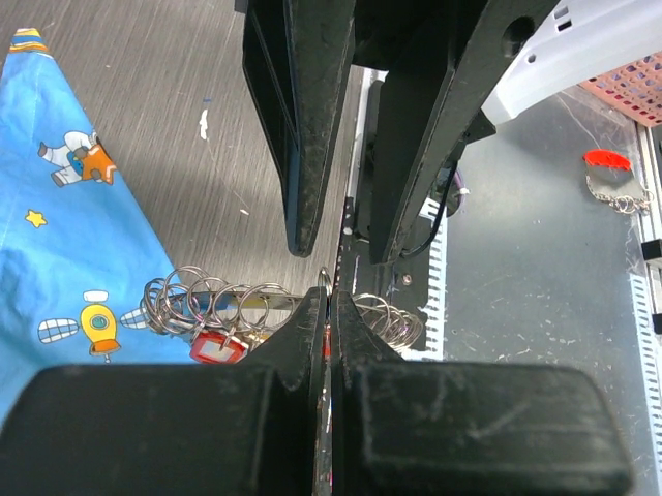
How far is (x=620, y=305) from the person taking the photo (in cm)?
56.4

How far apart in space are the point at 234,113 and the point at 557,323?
45.0 cm

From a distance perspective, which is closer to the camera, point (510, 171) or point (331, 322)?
point (331, 322)

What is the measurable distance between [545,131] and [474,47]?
586 mm

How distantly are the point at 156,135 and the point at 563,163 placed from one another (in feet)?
1.825

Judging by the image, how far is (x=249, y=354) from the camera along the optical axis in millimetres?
82

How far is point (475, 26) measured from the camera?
0.332ft

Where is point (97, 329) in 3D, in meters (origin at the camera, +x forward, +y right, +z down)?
(0.281, -0.163, 0.056)

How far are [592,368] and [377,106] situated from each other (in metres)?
0.419

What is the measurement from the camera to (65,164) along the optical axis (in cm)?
30.8

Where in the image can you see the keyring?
(206, 296)

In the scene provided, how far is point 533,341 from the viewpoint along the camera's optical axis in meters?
0.473

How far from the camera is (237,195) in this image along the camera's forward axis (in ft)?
1.218

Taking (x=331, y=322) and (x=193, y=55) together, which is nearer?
(x=331, y=322)

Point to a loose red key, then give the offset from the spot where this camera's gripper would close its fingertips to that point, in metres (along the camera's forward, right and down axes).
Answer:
[608, 159], offset (0.495, 0.449, -0.162)

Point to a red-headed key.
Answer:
(214,348)

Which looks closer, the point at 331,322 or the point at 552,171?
the point at 331,322

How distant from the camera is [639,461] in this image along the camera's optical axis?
493mm

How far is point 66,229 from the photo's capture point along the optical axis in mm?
286

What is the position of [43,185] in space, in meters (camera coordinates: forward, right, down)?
(0.292, -0.209, -0.047)
